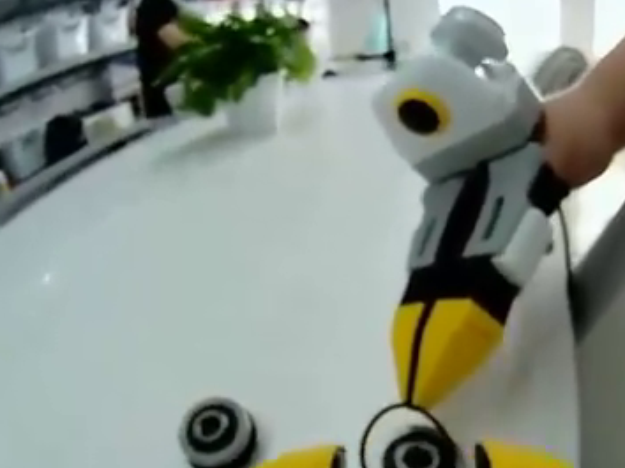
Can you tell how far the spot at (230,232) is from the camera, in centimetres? Looks like 40.6 centimetres.
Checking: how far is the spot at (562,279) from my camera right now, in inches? Roughly 9.4 inches from the viewpoint.
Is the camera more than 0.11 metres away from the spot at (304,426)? Yes
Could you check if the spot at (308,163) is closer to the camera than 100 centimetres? Yes
